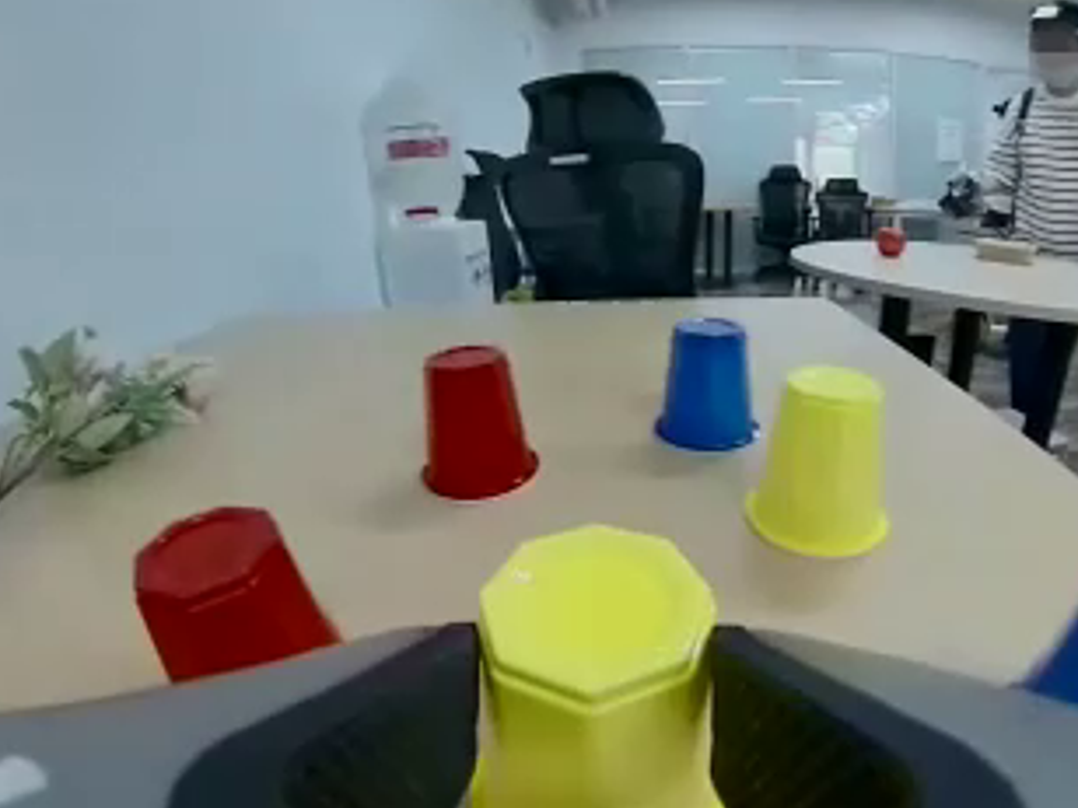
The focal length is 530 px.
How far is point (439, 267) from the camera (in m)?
1.599
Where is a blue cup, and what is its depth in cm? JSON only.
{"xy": [705, 407], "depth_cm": 33.8}
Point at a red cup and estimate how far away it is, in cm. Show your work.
Pixel: (477, 452)
Edges: (428, 423), (519, 423)
Span in pixels = 519 − 428 = 91 px
True span ≈ 5.2 cm
Distance from the camera = focal length × true span / span in pixels = 530 × 5.2 / 91 = 30.3 cm
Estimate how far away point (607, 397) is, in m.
0.438
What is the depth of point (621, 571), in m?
0.111
